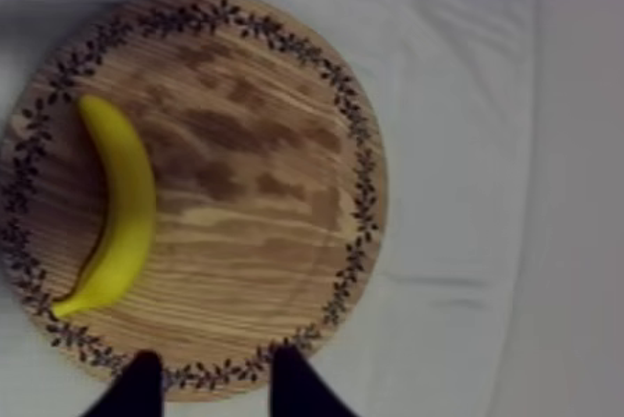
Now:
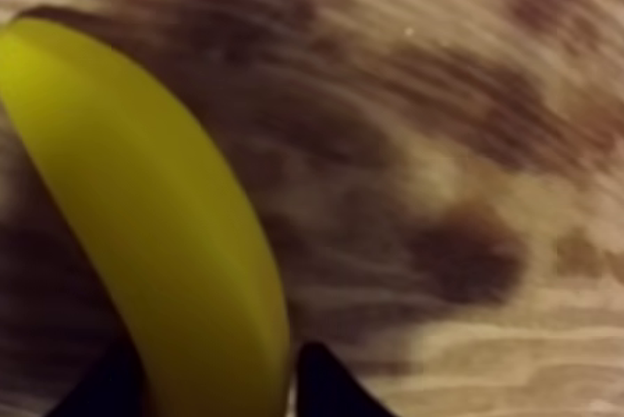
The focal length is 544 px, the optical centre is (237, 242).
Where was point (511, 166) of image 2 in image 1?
[231, 149]
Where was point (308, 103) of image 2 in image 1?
[160, 127]
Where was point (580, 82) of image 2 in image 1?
[256, 118]
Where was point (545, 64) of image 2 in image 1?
[240, 113]
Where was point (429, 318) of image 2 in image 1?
[208, 206]
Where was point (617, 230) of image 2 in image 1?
[288, 175]
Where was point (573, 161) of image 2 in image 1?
[258, 146]
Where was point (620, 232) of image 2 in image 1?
[290, 175]
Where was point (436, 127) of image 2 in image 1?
[201, 135]
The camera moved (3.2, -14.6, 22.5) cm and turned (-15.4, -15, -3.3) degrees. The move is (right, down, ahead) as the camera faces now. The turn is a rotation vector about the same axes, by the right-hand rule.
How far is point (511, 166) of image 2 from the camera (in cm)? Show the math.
Same point in image 1: (231, 149)
Lens distortion: too large to triangulate
Estimated depth ≈ 12.2 cm
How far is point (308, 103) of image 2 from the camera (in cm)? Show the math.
Same point in image 1: (160, 127)
Lens distortion: small
With the camera's turn undone = (160, 127) rotated by (15.4, 15, 3.3) degrees = (316, -40)
Disparity in y = -40 − 103 = -143 px
Pixels from centre = -40 − 242 = -282 px
Depth = (focal length × move down − pixels from centre × move ahead) / disparity = (544 × (-14.6) − (-282) × 22.5) / (-143) = (-7942.4 − (-6345)) / (-143) = -1597.4 / (-143) = 11.2 cm
